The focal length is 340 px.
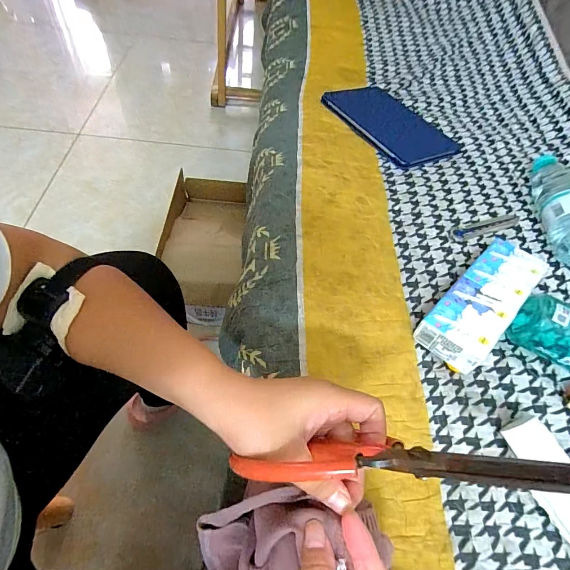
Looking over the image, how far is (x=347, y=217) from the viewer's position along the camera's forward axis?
1.702ft

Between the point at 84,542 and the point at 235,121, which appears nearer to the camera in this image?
the point at 84,542

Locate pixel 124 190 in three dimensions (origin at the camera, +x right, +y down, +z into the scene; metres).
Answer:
(-0.525, -0.306, 1.077)

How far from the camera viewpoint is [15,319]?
264 millimetres

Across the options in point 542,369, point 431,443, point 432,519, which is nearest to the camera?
point 432,519

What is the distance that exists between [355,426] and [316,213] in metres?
0.338

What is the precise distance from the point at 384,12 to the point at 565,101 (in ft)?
1.796

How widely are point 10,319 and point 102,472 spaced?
0.530 m

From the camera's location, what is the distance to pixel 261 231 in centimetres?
50.2

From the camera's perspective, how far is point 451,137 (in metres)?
0.715

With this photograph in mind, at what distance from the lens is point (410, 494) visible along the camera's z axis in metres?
0.344

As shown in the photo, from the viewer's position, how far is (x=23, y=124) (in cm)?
118.8

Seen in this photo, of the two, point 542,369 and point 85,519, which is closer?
point 542,369

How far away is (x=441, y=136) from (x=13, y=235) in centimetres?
74.1

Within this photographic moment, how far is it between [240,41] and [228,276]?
6.752 feet

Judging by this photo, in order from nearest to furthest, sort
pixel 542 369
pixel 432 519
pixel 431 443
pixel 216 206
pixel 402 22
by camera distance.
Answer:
1. pixel 432 519
2. pixel 431 443
3. pixel 542 369
4. pixel 216 206
5. pixel 402 22

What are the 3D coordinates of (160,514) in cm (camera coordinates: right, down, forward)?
(-24.0, 44.1, 62.2)

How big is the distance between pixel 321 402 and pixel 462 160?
61.8 cm

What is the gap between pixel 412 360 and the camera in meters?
0.417

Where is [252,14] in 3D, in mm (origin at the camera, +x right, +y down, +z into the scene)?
(-188, -1471, 1877)

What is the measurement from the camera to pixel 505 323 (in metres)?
0.412

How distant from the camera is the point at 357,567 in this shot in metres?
0.195

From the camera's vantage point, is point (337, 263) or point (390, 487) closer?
point (390, 487)
